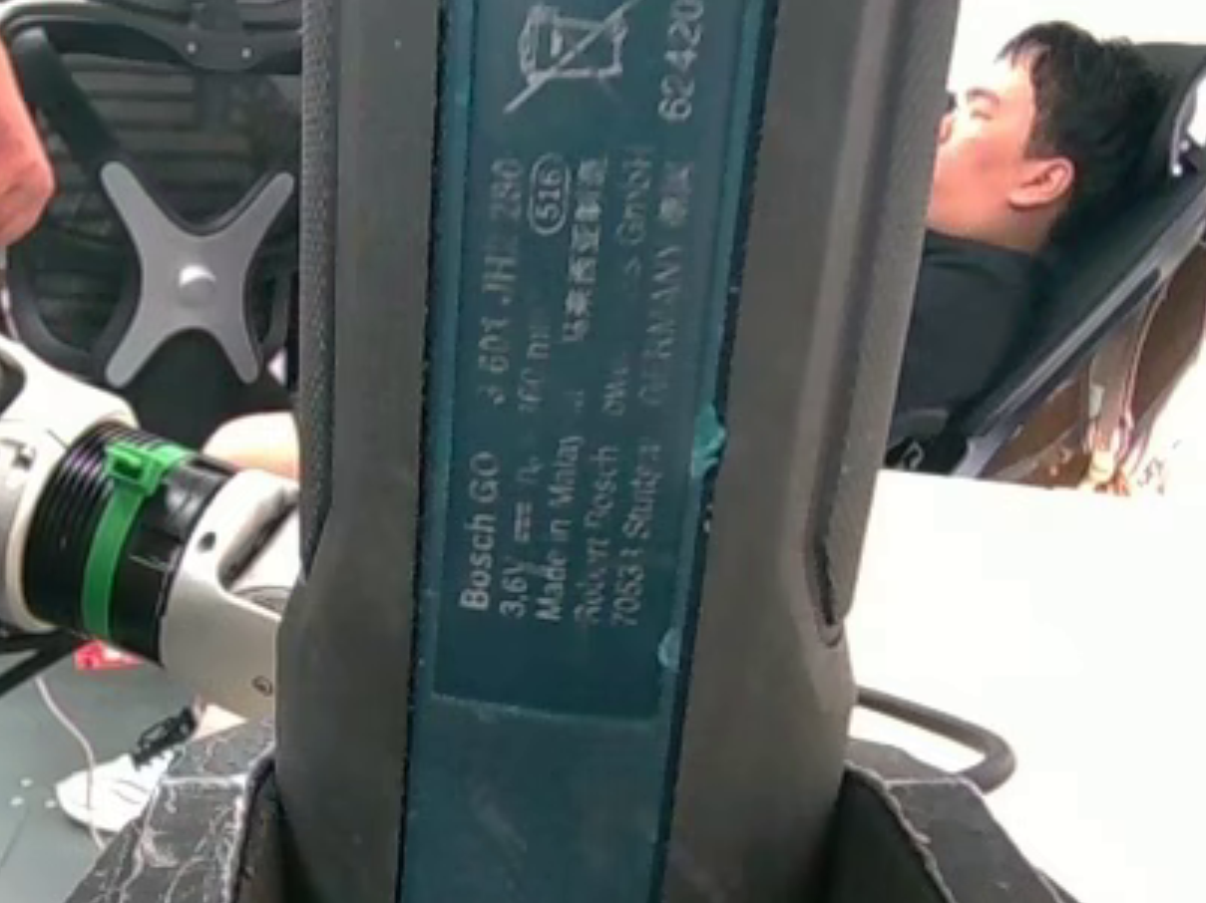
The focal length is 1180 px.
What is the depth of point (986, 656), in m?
0.466
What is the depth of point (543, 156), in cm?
5.9
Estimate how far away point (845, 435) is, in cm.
6.4
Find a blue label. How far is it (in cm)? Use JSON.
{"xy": [605, 28], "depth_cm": 5.7}
